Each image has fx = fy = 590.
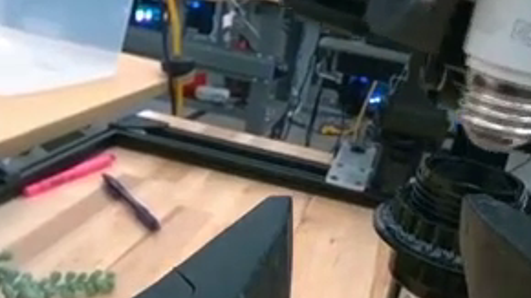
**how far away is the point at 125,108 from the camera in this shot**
96.3 centimetres.

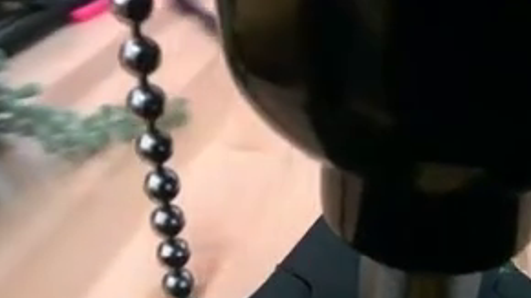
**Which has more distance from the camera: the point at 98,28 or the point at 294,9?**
The point at 98,28.

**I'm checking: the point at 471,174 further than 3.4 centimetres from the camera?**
Yes.

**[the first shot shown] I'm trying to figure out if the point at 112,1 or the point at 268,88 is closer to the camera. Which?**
The point at 112,1.

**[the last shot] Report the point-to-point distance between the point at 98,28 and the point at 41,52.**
5.6 centimetres.

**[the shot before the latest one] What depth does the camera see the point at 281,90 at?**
266.4 centimetres.

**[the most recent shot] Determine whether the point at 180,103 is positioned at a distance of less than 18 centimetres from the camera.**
No.

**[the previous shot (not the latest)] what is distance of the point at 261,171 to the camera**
74.3 centimetres.

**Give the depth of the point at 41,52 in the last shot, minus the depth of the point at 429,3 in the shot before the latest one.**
29.5 centimetres.

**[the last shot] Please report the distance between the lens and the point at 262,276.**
26.9 centimetres.

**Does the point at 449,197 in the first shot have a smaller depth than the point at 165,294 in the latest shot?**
Yes.

